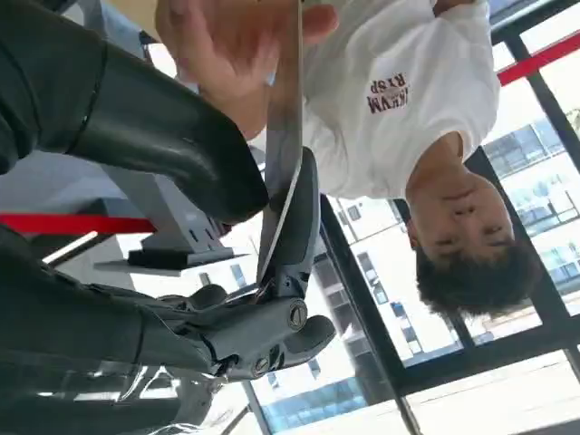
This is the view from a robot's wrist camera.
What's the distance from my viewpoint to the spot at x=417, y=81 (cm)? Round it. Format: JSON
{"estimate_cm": 71}
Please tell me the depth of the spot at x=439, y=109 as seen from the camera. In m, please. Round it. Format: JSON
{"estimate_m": 0.72}
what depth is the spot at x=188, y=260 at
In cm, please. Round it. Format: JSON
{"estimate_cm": 116}
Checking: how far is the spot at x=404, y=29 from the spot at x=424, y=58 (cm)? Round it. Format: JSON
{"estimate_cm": 6}
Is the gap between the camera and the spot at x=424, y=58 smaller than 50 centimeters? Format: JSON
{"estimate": false}
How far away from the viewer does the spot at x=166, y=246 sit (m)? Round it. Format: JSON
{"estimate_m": 1.21}
